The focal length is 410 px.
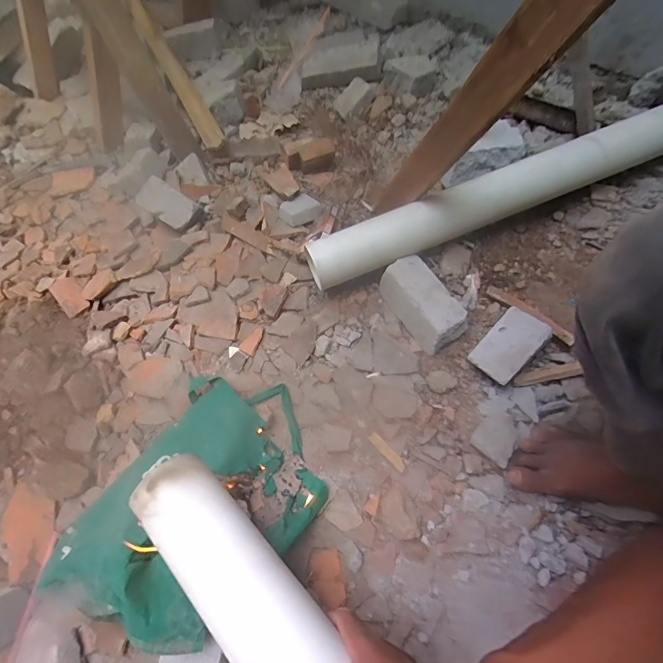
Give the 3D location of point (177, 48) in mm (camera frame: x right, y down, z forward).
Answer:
(-442, -815, 1168)

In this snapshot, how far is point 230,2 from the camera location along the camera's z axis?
128.9 centimetres

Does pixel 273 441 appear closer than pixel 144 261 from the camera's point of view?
Yes

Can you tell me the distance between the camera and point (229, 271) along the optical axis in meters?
0.829

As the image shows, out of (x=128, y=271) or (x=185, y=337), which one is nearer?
(x=185, y=337)

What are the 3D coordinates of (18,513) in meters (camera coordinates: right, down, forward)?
(-0.493, 0.286, 0.638)

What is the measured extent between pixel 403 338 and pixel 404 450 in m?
0.192

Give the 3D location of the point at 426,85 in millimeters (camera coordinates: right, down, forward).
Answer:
(232, -598, 985)

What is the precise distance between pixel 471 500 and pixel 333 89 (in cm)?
102.3

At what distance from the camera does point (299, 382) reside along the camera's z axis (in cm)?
71.4

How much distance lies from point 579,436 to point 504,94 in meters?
0.461

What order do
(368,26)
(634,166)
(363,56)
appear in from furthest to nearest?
(368,26), (363,56), (634,166)

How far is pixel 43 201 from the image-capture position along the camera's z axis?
99.5 cm

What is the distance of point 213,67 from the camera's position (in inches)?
45.80

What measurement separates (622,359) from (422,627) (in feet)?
1.484

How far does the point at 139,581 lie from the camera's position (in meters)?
0.450

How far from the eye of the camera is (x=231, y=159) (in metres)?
0.975

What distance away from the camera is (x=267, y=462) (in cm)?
62.9

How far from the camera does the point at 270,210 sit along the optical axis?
889 mm

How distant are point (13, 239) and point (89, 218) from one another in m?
0.177

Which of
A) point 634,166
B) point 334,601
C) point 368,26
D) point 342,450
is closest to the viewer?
point 334,601

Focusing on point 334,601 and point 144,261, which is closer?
point 334,601

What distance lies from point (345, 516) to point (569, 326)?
1.545 ft
